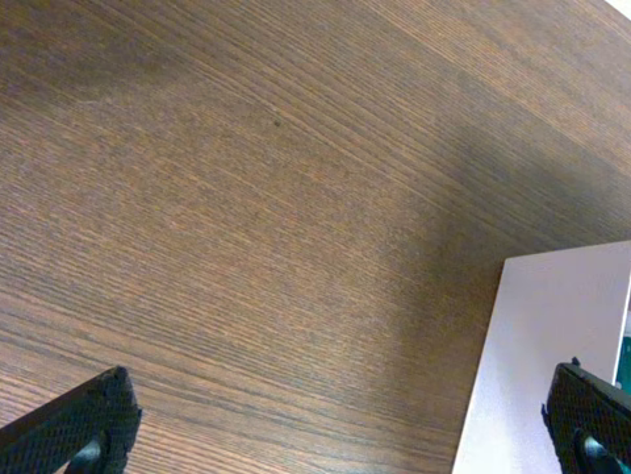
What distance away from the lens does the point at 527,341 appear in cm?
23.3

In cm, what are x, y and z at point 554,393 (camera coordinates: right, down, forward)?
(5.3, 3.4, 9.0)

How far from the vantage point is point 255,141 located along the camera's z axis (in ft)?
0.822

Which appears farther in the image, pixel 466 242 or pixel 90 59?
pixel 466 242

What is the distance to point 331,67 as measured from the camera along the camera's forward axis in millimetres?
272

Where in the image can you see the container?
[542, 356]

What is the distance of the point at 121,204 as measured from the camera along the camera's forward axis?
226mm

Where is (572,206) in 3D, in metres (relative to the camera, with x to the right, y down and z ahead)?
(0.194, -0.023, 0.308)

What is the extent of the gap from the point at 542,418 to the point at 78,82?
0.965ft

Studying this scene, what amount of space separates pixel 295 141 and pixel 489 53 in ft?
0.565

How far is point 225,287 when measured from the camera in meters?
0.233

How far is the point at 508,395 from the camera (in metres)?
0.231

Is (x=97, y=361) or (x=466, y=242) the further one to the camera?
(x=466, y=242)

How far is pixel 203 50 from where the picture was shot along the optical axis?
0.251 metres

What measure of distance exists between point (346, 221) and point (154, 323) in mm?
119

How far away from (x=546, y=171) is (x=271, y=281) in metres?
0.220

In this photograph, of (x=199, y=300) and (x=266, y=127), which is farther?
(x=266, y=127)

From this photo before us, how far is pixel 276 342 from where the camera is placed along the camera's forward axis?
0.235 meters
